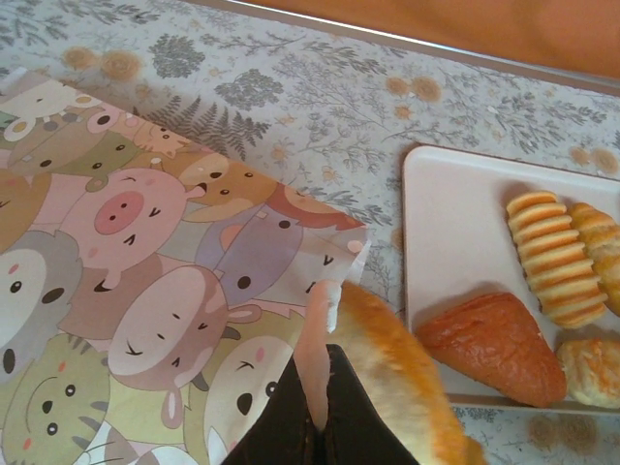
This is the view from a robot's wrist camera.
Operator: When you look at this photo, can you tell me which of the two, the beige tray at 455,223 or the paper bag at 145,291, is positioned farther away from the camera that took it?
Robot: beige tray
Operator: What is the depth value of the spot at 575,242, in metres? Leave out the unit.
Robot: 0.384
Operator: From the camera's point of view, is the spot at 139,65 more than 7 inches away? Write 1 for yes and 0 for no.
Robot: 1
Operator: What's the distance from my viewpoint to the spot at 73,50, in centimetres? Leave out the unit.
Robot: 39.2
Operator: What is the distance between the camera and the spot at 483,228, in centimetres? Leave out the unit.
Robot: 41.7
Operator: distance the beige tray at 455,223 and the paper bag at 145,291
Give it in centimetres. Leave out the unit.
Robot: 32.6
